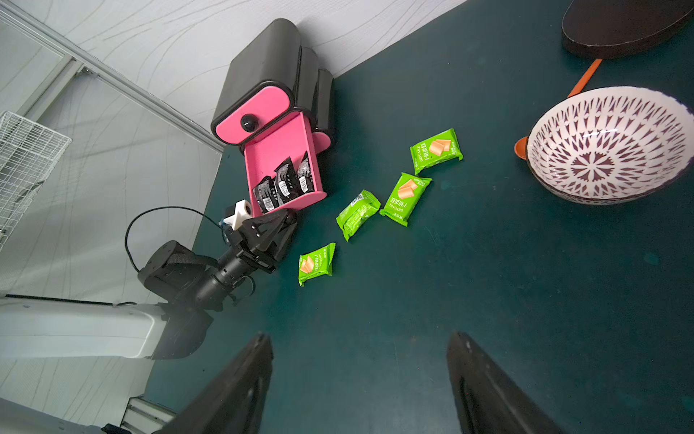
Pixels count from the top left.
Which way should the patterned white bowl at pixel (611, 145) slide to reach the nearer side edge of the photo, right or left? right
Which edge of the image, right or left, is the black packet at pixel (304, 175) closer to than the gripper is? left
